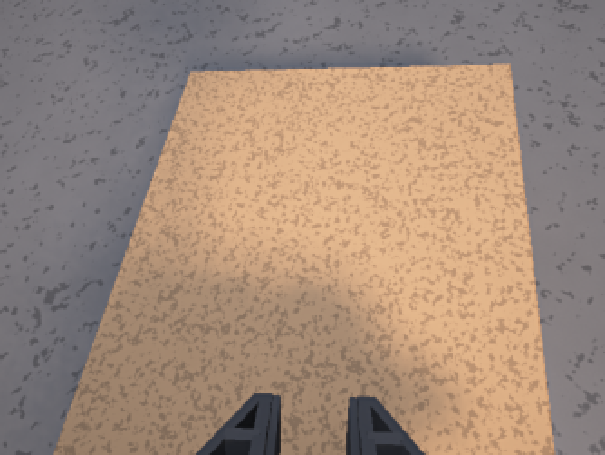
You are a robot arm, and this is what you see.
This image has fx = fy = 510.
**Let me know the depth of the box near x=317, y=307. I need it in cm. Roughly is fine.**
Around 18 centimeters

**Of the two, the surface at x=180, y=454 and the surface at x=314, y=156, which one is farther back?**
The surface at x=314, y=156

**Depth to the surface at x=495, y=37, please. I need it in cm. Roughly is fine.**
Around 32 centimeters

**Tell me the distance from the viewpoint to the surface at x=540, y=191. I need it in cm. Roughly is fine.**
Around 26 centimeters

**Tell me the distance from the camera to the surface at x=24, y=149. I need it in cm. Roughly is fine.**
Around 34 centimeters

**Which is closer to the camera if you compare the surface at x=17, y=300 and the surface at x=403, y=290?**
The surface at x=403, y=290

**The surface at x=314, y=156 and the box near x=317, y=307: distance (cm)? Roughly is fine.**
Around 7 centimeters

